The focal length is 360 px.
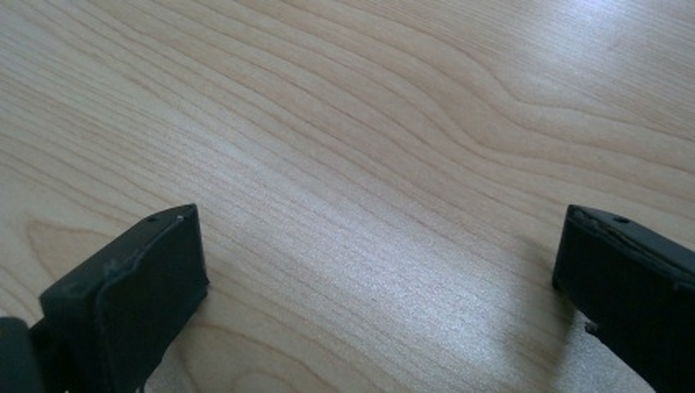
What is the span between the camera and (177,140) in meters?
0.12

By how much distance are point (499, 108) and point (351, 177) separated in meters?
0.06

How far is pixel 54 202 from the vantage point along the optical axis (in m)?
0.11

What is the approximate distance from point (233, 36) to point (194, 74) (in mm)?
23

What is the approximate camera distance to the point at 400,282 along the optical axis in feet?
0.32

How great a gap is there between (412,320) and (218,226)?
0.198 ft

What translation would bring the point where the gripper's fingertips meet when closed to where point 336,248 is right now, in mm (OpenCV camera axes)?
(-12, 8, -11)

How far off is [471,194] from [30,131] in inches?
5.78

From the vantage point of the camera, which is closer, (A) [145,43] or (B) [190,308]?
(B) [190,308]

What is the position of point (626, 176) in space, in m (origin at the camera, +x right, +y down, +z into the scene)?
(0.087, -0.006, 0.110)

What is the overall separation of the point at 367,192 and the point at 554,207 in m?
0.06

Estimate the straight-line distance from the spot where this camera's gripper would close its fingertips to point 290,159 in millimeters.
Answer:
32

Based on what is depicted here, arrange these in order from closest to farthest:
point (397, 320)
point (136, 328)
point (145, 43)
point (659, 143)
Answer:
point (136, 328) → point (397, 320) → point (659, 143) → point (145, 43)

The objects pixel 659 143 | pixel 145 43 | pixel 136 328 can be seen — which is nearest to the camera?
pixel 136 328

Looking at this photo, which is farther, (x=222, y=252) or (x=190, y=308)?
(x=222, y=252)

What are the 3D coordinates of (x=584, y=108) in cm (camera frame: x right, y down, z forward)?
(8.2, -3.0, 12.2)

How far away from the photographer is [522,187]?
109 millimetres

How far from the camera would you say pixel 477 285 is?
9.6cm

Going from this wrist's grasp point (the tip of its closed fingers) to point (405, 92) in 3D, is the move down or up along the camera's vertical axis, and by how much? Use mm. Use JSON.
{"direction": "up", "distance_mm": 43}

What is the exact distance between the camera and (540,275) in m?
0.10

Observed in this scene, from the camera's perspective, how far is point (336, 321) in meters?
0.09

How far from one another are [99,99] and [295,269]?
0.10 metres

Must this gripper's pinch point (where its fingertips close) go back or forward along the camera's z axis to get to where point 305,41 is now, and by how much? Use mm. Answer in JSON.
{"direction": "forward", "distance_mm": 25}

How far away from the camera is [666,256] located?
2.36 inches

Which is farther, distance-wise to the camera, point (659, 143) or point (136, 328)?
point (659, 143)

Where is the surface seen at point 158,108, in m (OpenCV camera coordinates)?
(-0.066, -0.030, 0.123)

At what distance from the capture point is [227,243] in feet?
0.34
